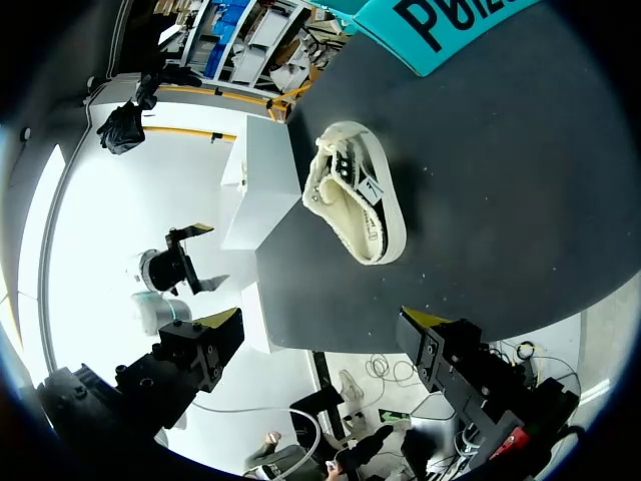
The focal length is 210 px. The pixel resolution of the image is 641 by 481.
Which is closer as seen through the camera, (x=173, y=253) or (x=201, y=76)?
(x=173, y=253)

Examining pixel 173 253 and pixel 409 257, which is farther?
pixel 173 253

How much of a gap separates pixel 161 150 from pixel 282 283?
180.9 cm

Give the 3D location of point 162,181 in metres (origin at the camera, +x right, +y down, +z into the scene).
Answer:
(-1.328, -0.471, 1.351)

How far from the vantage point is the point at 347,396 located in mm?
1378

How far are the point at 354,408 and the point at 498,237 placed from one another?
5.875 feet

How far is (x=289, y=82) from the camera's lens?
6.304ft

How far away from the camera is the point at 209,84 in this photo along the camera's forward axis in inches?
62.02

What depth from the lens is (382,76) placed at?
11.74 inches

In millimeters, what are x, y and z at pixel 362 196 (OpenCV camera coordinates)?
(50, -52, 260)

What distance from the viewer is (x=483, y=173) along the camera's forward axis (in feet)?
0.611

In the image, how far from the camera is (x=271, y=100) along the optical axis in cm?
177.7

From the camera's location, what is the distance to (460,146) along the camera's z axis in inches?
8.16

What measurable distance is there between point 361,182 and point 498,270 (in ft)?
0.675

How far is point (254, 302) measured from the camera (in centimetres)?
122.5

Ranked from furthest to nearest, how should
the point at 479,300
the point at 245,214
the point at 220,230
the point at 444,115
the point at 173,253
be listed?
1. the point at 220,230
2. the point at 245,214
3. the point at 173,253
4. the point at 444,115
5. the point at 479,300

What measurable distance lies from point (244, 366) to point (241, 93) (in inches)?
103.42

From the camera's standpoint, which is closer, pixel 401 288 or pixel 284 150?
pixel 401 288

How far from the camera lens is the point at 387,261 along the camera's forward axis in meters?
0.277

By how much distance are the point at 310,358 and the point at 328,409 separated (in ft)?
1.603

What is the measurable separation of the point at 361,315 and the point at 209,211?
158.2cm

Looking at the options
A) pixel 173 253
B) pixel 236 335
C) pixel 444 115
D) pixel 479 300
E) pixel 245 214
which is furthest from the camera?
pixel 245 214

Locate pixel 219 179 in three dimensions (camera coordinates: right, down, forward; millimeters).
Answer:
(-898, -514, 1659)
